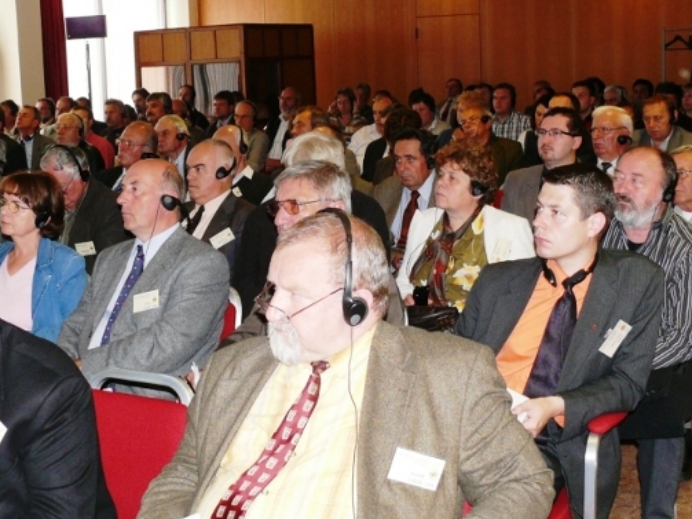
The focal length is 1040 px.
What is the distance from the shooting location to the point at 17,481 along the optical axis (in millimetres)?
2170

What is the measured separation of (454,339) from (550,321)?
1036 mm

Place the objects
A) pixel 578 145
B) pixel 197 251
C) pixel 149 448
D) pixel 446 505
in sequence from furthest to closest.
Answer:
pixel 578 145
pixel 197 251
pixel 149 448
pixel 446 505

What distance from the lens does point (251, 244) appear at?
454cm

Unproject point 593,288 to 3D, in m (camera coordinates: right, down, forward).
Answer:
(0.72, 0.08, 3.07)

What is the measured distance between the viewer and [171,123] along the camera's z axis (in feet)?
24.6

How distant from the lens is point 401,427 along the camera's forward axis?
2.02 meters

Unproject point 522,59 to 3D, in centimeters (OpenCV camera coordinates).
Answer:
(263, -299, 1560)

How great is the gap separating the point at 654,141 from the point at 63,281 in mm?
5007

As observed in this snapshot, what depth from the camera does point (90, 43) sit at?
1564 cm

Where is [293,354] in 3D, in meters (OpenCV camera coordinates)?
(-0.11, 0.19, 2.13)

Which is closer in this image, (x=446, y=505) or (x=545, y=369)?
(x=446, y=505)

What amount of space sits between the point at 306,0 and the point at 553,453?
14828 mm

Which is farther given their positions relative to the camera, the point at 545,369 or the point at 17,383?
the point at 545,369

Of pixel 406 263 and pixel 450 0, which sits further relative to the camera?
pixel 450 0

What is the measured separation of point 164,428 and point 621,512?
228 centimetres

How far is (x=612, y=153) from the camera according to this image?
6117 millimetres

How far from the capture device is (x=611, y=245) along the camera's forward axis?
413 centimetres

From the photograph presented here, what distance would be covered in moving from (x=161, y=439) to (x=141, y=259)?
4.66 feet

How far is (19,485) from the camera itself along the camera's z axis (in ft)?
7.12

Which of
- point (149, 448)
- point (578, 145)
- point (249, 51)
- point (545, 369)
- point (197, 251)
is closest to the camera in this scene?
point (149, 448)

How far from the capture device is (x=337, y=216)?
221cm

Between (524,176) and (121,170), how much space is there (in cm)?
289
